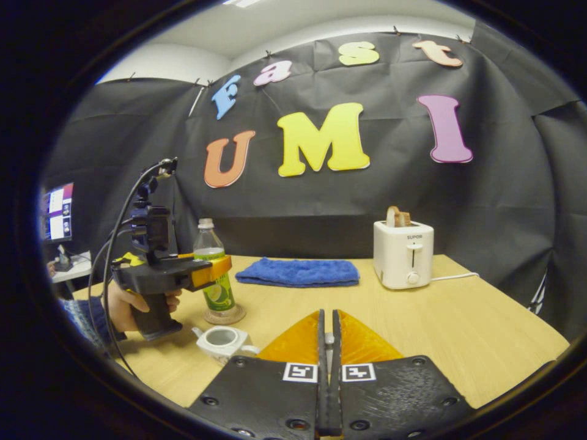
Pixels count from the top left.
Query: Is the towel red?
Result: No, it's blue
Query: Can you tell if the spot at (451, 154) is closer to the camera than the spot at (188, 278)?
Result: no
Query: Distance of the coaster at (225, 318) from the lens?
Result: about 13.2 inches
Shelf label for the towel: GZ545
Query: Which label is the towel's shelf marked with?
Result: The towel's shelf is marked GZ545.
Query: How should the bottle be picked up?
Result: Grip it gently around the middle and keep it upright.
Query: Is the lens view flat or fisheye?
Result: Fisheye, with dark rounded edges
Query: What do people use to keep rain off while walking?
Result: An umbrella
